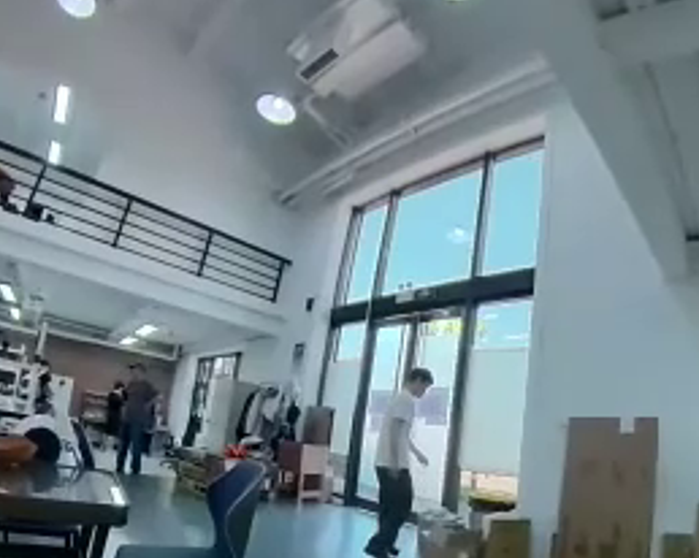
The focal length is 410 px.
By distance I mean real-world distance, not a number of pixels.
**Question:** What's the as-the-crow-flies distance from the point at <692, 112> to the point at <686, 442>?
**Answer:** It's about 2.02 m.

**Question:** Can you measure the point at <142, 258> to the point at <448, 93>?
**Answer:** They're about 4.23 m apart.

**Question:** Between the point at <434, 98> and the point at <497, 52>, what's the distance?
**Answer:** Best guess: 0.91 m.

